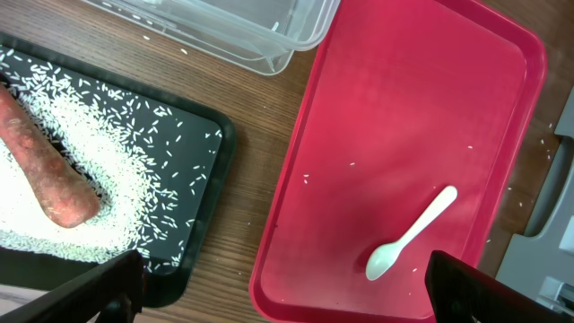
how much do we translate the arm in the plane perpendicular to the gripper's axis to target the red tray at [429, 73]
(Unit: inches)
6.5 in to the right, 0.7 in up.
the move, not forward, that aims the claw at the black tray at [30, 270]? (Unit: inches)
8.8 in to the left, 4.8 in down.
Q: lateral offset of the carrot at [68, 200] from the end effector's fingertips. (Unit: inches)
6.9 in to the left.
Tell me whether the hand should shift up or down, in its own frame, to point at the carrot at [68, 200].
Down.
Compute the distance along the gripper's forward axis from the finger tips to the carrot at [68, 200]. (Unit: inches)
4.8 in.
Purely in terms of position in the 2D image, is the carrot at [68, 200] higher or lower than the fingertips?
Higher.
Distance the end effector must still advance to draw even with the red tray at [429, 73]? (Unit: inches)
11.0 in.
